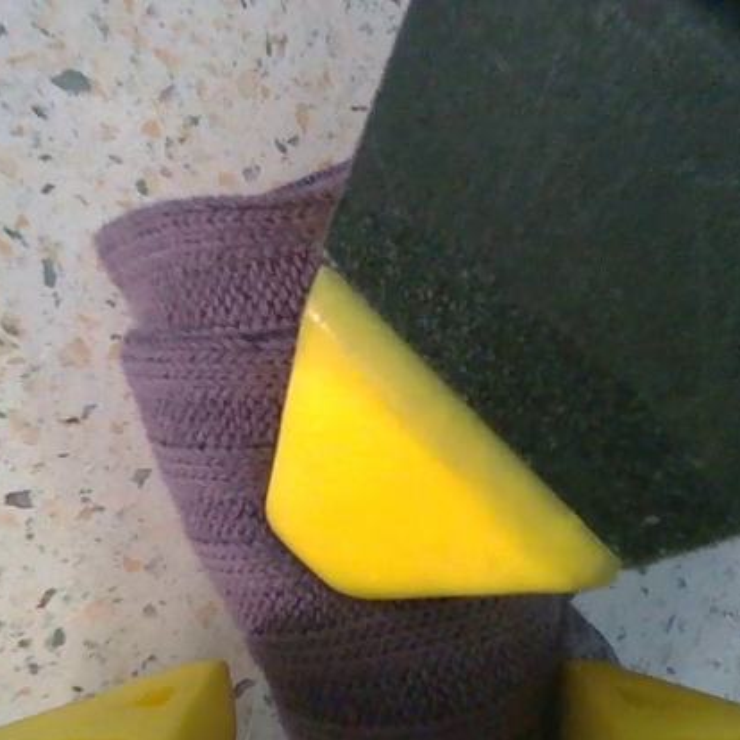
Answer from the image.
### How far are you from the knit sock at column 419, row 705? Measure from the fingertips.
0.9 centimetres

